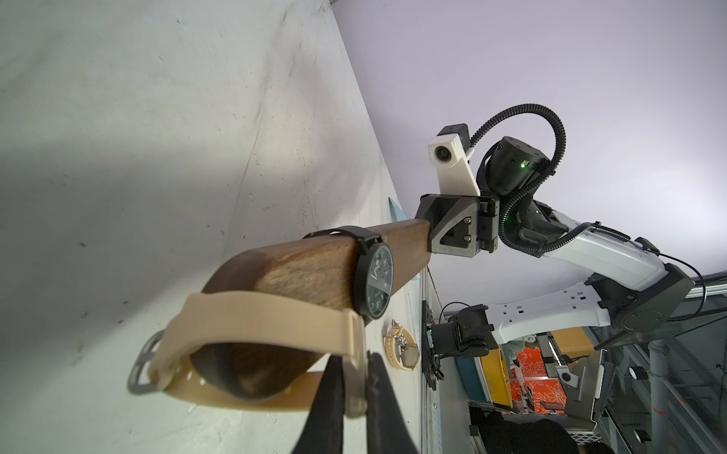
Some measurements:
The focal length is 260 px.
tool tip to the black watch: 1.9 inches
